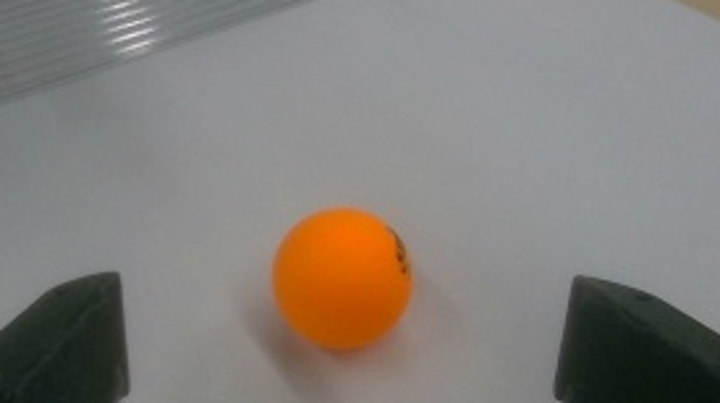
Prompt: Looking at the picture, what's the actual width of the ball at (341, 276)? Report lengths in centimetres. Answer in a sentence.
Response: The physical width of the ball at (341, 276) comes out to 3.8 centimetres.

